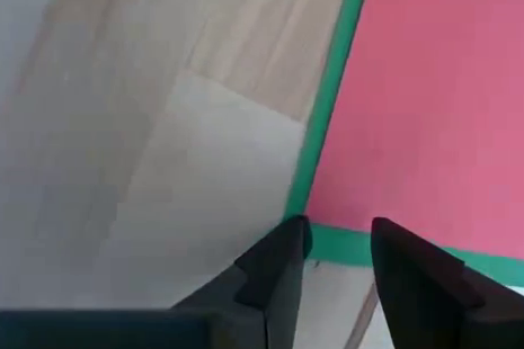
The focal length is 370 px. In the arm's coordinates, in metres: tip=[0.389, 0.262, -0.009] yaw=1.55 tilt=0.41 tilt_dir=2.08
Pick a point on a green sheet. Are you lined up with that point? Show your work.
Green sheet: pixel (339, 244)
Where the gripper would land: (343, 233)
Offset right in the image ≈ -0.001 m
Offset up in the image ≈ -0.004 m
Image right, in the arm's axes = (cos(yaw), sin(yaw)) = (cos(1.55), sin(1.55)) = (0.021, 1.000)
Image up, in the arm's axes = (-sin(yaw), cos(yaw)) = (-1.000, 0.021)
Move = offset right * image right + offset up * image up = -0.001 * (0.021, 1.000) + (-0.004) * (-1.000, 0.021) = (0.004, -0.001) m
Target = tip + move = (0.389, 0.262) + (0.004, -0.001) = (0.393, 0.261) m
Distance to move = sqrt(0.004^2 + (-0.001)^2) = 0.004 m
Lined up (within 0.02 m)? 0.004 < 0.02, so yes
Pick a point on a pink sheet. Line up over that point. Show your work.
Pink sheet: pixel (497, 144)
Where the gripper would land: (343, 233)
Offset right in the image ≈ 0.061 m
Offset up in the image ≈ 0.024 m
Image right, in the arm's axes = (cos(yaw), sin(yaw)) = (cos(1.55), sin(1.55)) = (0.021, 1.000)
Image up, in the arm's axes = (-sin(yaw), cos(yaw)) = (-1.000, 0.021)
Move = offset right * image right + offset up * image up = 0.061 * (0.021, 1.000) + 0.024 * (-1.000, 0.021) = (-0.023, 0.062) m
Target = tip + move = (0.389, 0.262) + (-0.023, 0.062) = (0.366, 0.324) m
Distance to move = sqrt((-0.023)^2 + 0.062^2) = 0.066 m
Already lined up (within 0.02 m)? 0.066 >= 0.02, so no
